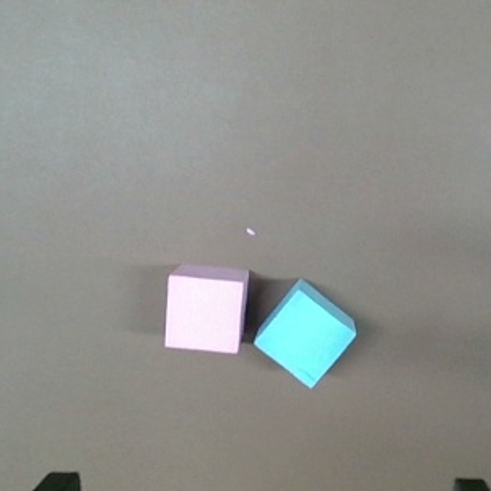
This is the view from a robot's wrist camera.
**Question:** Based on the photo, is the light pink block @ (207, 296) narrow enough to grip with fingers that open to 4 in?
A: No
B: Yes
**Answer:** B

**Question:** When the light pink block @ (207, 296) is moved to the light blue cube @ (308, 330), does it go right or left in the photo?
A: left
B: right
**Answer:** B

